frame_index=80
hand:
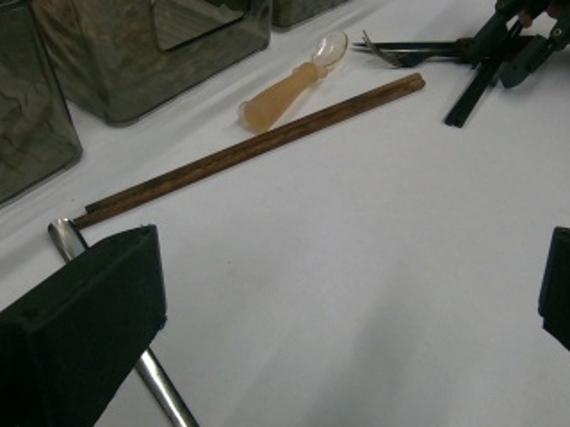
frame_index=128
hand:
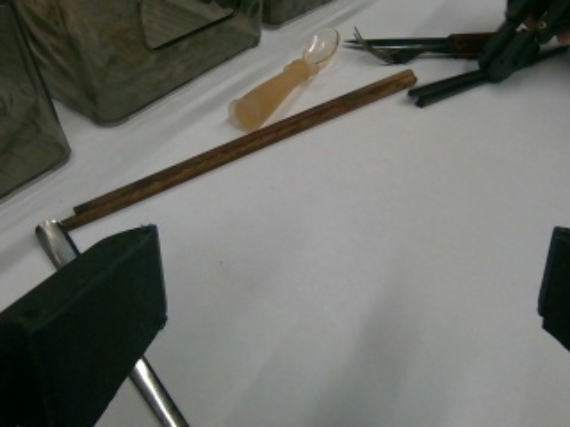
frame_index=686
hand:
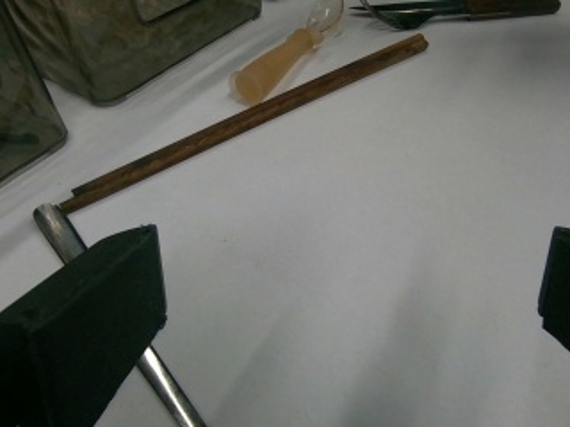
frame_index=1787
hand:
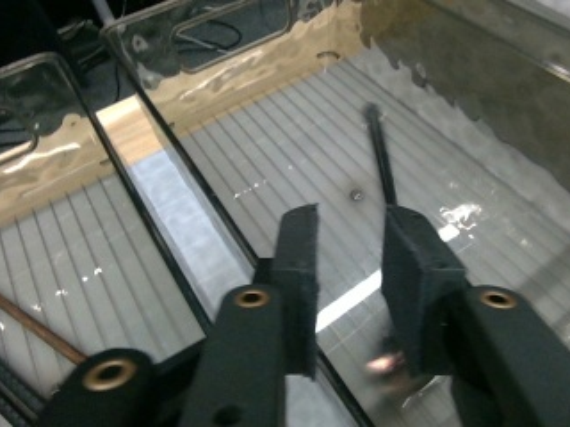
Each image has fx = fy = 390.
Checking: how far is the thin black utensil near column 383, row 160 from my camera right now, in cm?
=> 23.2 cm.
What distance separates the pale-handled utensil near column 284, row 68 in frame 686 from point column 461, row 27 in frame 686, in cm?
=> 16.8 cm.
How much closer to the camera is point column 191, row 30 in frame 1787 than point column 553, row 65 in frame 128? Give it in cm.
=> 10.0 cm.
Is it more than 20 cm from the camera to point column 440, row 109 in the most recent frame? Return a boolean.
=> True
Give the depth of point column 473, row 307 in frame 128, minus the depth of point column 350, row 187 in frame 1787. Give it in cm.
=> -6.1 cm.
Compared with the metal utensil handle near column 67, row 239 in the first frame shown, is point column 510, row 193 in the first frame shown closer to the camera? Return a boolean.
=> False
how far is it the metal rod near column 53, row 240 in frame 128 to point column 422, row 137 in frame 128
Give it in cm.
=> 20.9 cm.
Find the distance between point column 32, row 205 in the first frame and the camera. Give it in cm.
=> 18.2 cm.
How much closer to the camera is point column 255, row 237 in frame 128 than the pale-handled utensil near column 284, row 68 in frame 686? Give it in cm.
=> 5.3 cm.
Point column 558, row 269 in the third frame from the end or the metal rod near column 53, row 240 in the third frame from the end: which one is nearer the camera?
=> Point column 558, row 269 in the third frame from the end.
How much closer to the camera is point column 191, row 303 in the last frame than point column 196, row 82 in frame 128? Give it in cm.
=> 5.9 cm.
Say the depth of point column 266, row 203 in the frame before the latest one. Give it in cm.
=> 17.5 cm.
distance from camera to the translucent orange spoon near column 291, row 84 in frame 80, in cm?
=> 25.0 cm.
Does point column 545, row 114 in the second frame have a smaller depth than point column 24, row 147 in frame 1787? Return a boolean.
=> False
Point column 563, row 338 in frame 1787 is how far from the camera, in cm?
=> 16.4 cm.
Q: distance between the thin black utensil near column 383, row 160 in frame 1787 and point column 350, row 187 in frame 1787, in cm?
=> 2.9 cm.
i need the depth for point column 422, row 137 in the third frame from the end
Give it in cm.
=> 24.4 cm.
